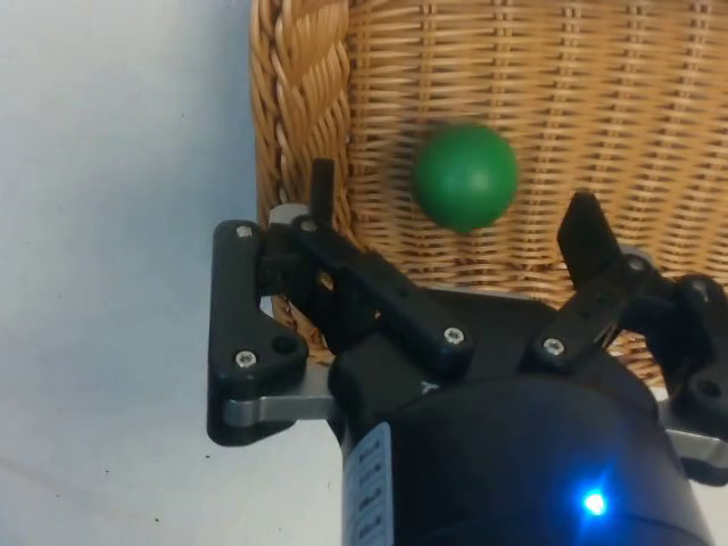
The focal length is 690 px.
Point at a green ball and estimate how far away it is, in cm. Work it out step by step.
Position in the image: (466, 170)
Edges: (427, 215), (503, 139)
Size in pixels = √((503 - 427)² + (215 - 139)²) = 107 px
Actual size ≈ 4.4 cm
Depth = focal length · actual size / size in pixels = 690 · 4.4 / 107 = 28.4 cm
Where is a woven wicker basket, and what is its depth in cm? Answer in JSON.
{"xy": [605, 91], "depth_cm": 28.6}
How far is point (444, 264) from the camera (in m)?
0.338
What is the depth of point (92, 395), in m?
0.418
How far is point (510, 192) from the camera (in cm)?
28.7
